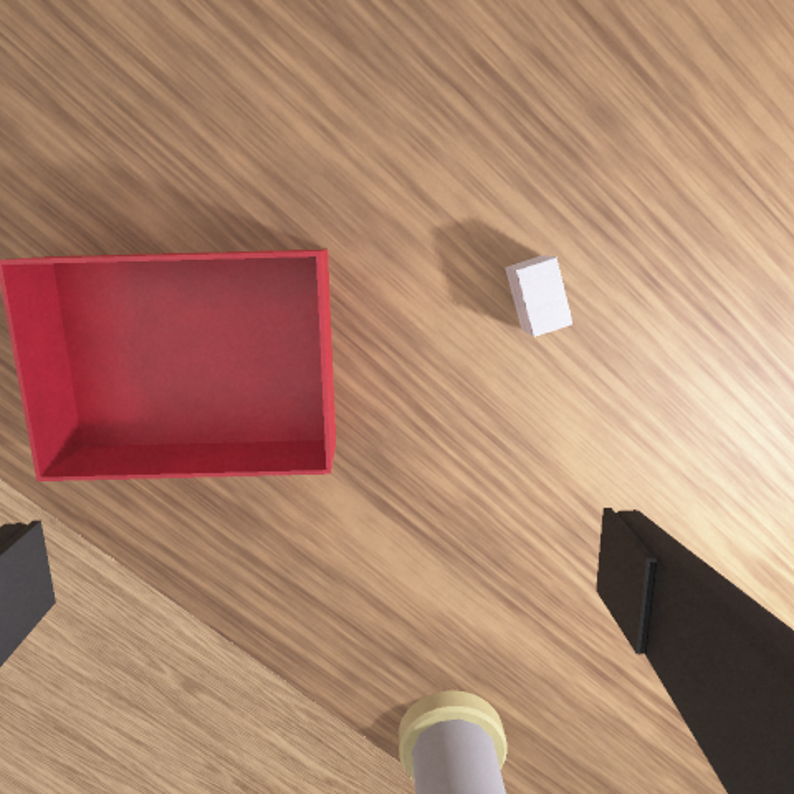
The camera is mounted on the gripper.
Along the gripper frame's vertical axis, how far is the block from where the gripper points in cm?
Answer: Up: 2.2 centimetres
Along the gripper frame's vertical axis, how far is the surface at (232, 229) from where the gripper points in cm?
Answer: Up: 6.4 centimetres
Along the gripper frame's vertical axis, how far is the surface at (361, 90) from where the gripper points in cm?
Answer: Up: 14.9 centimetres
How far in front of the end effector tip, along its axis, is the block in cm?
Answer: ~28.3 centimetres
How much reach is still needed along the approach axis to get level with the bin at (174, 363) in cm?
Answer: ~31.3 centimetres
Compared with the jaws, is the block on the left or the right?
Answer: Right
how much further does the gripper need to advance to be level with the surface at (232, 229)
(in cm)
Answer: ~31.7 centimetres
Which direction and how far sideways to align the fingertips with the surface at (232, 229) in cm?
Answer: Left: 8.4 centimetres
